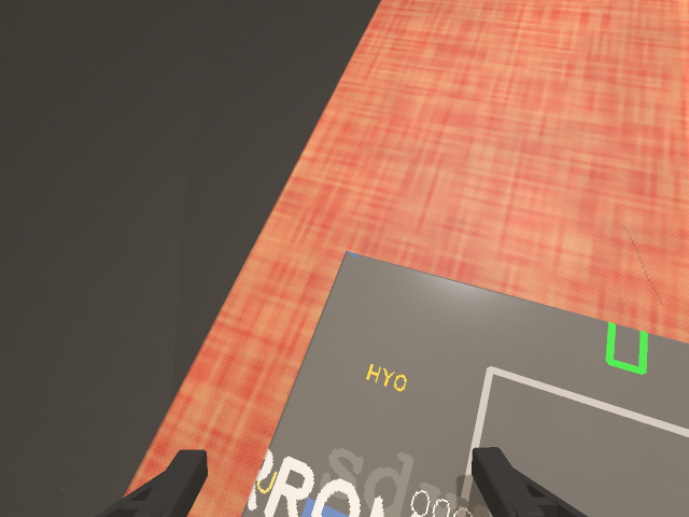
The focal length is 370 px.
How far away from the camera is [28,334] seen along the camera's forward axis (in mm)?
941

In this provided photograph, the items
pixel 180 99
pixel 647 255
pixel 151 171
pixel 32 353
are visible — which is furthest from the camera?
pixel 180 99

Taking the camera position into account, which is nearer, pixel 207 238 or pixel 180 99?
pixel 207 238

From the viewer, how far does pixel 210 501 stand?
0.396 ft

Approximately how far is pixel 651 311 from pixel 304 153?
0.501 feet

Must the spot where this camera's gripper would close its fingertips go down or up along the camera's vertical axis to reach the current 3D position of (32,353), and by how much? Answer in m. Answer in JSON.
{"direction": "down", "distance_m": 0.186}

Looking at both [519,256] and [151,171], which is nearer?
[519,256]

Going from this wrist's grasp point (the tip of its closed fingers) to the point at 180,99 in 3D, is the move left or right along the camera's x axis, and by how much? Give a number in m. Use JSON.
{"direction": "left", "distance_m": 0.554}

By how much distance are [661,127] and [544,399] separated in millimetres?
142

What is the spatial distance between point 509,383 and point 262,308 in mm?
91

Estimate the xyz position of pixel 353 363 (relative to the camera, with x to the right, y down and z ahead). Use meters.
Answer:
(0.003, 0.031, 0.109)

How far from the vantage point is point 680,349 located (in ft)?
0.328

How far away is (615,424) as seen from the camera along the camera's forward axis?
0.094 metres

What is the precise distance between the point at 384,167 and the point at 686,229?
11.9cm

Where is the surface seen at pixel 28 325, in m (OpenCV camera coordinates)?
(-0.804, 0.171, 0.951)

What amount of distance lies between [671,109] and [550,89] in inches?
1.98

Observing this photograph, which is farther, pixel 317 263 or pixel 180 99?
pixel 180 99

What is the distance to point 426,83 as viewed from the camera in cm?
19.1

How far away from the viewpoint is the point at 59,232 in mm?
1074

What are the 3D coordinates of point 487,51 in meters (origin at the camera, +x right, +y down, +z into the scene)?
(0.075, -0.109, 0.196)

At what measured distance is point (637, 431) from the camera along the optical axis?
0.093 m

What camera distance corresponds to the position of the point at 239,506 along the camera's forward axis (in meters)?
0.119

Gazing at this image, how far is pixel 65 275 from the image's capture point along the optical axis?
3.301ft

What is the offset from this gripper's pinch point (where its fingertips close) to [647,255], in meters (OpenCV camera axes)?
(0.113, -0.049, 0.051)

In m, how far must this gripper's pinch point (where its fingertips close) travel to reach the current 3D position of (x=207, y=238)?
0.992

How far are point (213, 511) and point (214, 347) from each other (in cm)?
5.3

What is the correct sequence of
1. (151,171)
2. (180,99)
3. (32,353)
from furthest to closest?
(180,99), (151,171), (32,353)
